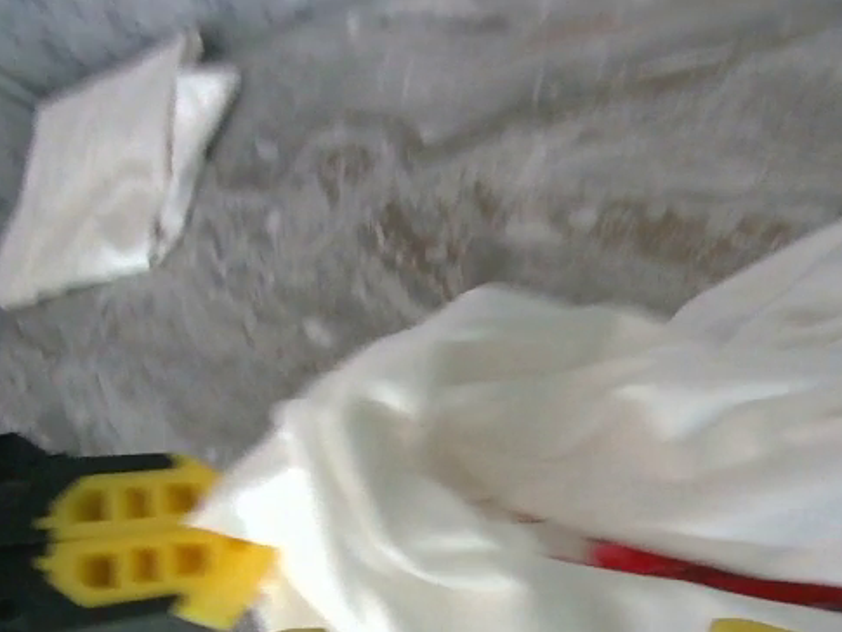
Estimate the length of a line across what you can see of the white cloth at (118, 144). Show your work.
Actual size ≈ 23.3 cm
Endpoints: (62, 291), (155, 50)
Size in the image = √((155 - 62)² + (291 - 50)²) = 258 px
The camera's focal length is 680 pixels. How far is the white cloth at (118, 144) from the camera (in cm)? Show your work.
Distance = focal length × actual size / size in the image = 680 × 23.3 / 258 = 61.4 cm
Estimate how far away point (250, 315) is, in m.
0.471
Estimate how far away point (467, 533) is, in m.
0.179
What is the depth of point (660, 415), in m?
0.231
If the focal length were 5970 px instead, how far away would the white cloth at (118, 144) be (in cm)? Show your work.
Distance = focal length × actual size / size in the image = 5970 × 23.3 / 258 = 539.2 cm
